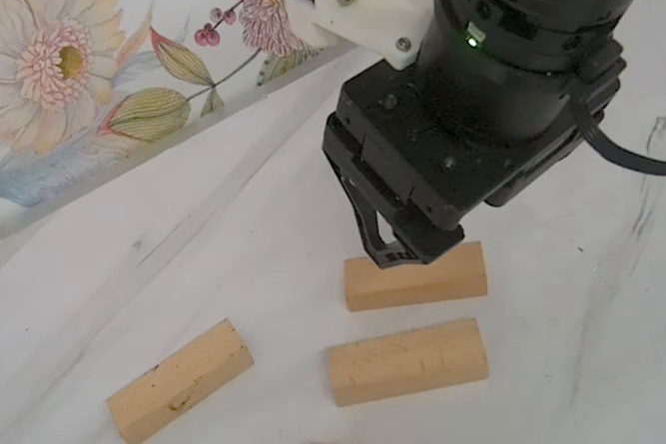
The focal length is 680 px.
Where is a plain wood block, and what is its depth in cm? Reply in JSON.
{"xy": [429, 358], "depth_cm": 32.5}
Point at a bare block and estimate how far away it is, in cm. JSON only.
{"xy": [216, 358], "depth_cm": 35.5}
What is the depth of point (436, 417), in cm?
31.9
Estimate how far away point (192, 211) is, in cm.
45.9
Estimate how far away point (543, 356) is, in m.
0.326
